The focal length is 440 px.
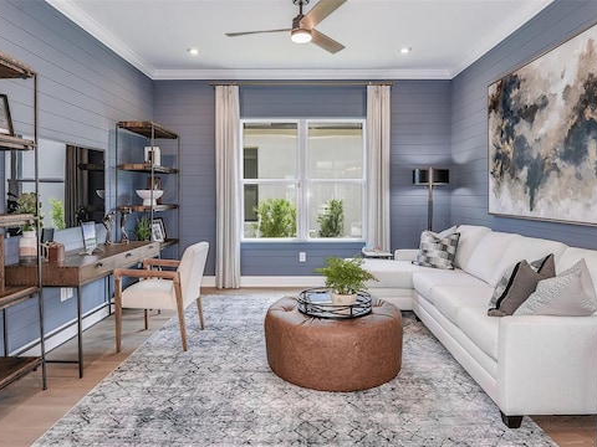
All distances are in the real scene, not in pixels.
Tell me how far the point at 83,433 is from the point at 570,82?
395cm

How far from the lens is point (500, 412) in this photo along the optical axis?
2484 mm

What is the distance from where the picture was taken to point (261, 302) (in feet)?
17.1

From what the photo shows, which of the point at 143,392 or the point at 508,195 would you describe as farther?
the point at 508,195

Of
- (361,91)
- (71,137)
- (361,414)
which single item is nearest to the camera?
(361,414)

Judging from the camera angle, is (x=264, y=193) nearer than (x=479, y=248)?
No

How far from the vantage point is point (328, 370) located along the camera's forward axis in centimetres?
277

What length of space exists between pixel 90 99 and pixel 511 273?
403cm

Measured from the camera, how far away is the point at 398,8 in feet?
13.0

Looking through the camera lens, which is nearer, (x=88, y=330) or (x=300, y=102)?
(x=88, y=330)

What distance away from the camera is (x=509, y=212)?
4.26m

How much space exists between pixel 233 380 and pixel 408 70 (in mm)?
4647

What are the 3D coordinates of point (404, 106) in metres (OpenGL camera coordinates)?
(1.45, 1.60, -6.00)

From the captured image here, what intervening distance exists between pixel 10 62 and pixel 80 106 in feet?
5.24

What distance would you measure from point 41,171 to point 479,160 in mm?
4418

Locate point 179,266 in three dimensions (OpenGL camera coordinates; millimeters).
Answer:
(-1008, -365, -3751)

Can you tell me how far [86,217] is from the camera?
4.15 metres

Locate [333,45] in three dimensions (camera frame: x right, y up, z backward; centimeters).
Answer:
(30, 152, -376)

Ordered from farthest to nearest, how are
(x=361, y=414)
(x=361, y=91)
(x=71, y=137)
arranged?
1. (x=361, y=91)
2. (x=71, y=137)
3. (x=361, y=414)

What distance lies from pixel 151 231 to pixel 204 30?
7.66ft

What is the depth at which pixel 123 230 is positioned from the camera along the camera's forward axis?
4.70 metres

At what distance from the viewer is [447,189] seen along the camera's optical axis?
238 inches

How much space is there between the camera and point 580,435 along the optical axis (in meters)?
2.30
